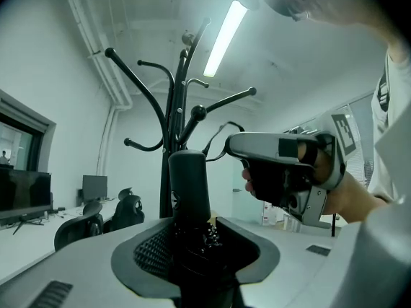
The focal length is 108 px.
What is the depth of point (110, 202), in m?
1.722
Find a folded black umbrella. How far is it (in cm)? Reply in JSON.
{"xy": [190, 198], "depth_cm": 8.7}
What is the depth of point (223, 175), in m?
2.677
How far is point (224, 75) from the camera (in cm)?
217.1
